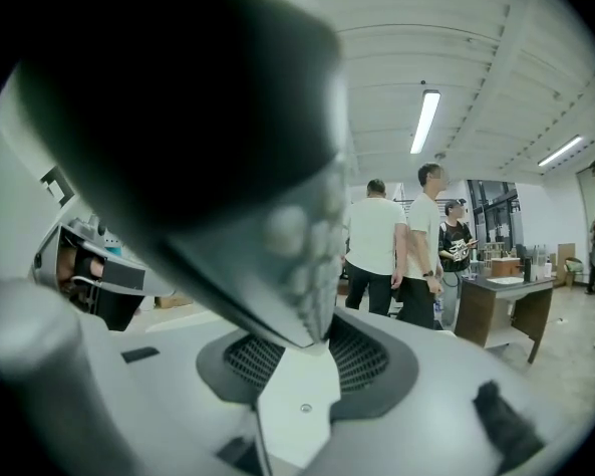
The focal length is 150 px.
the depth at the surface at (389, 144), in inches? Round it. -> Somewhere near 87 inches.
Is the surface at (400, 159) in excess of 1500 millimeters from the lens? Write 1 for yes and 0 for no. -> 1
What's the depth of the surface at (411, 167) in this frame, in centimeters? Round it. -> Approximately 279 centimeters.
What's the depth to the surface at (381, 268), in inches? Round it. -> Approximately 44 inches.
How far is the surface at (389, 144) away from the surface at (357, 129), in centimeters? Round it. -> I get 75 centimeters.
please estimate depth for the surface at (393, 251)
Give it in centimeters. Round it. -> About 110 centimeters.
